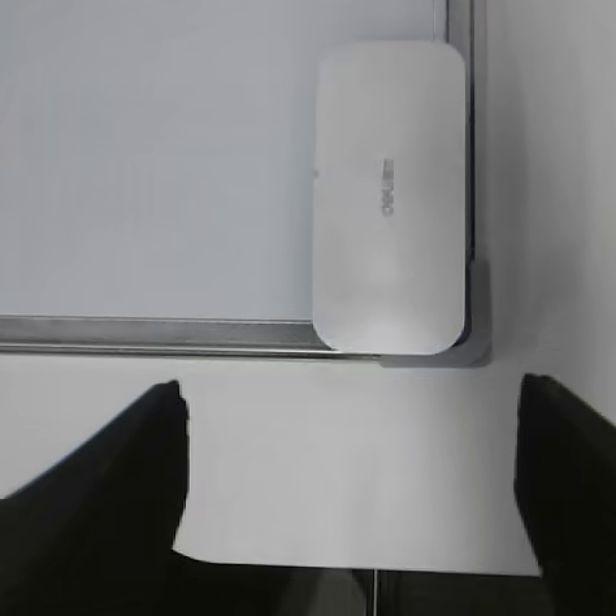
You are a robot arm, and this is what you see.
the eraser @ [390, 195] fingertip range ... 17.9 cm
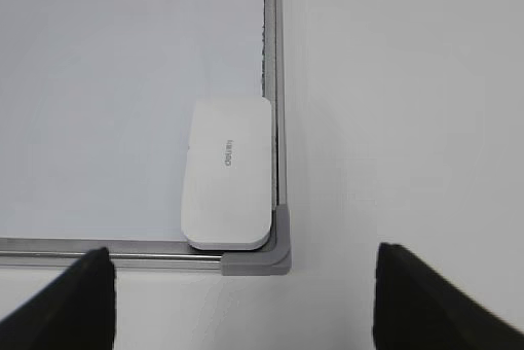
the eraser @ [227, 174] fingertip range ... 25.8 cm
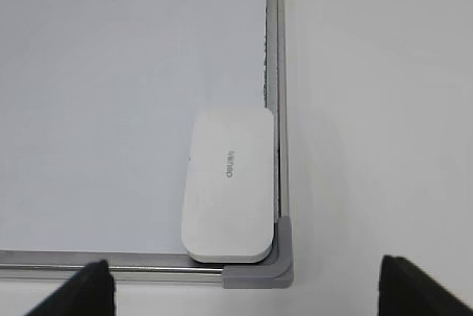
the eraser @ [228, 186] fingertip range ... 25.8 cm
